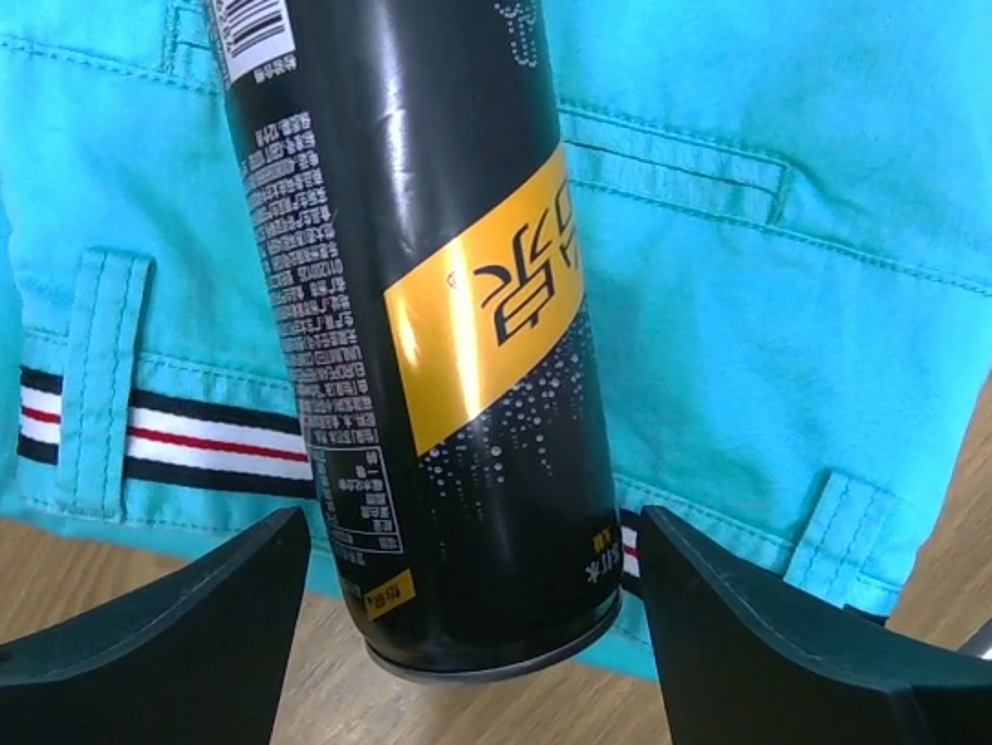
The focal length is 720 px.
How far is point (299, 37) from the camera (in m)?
0.10
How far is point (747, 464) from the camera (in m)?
0.15
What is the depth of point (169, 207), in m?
0.15
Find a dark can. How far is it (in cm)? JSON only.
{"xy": [394, 121], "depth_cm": 10.2}
